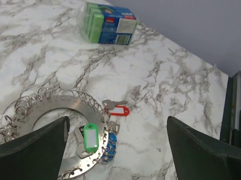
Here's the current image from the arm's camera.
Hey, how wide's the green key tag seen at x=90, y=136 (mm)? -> 23
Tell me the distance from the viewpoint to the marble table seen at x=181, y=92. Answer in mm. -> 434
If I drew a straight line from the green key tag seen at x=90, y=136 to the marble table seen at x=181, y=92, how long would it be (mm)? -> 266
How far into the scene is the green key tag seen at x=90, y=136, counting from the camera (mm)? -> 269
